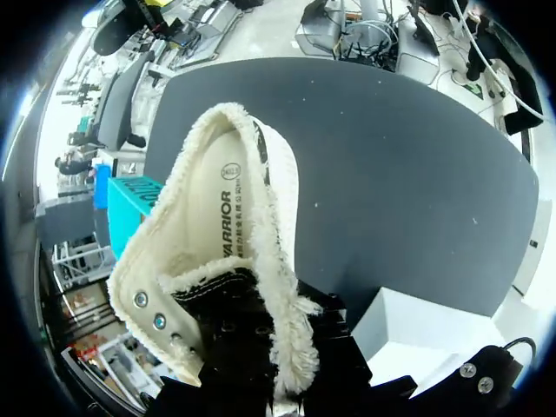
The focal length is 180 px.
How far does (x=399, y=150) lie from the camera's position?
0.794ft

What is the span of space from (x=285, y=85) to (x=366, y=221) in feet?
0.967

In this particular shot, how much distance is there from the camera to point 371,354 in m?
0.170

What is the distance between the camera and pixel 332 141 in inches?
11.14

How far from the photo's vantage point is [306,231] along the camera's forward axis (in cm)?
32.4

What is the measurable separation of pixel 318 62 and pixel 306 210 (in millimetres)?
298

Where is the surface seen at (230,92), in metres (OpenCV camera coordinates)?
(-0.121, -0.279, 0.345)

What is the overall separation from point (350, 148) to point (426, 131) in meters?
0.147

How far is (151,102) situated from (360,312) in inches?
115.17

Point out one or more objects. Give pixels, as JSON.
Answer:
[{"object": "printed insole", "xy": [224, 218]}]

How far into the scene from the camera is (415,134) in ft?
0.737

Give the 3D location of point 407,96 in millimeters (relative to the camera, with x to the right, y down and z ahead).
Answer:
(217, -203, 215)

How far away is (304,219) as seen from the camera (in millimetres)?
322

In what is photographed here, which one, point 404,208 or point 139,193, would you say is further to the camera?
point 139,193

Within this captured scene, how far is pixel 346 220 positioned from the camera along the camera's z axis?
0.966 feet

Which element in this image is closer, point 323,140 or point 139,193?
point 323,140

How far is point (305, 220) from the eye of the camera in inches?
12.66
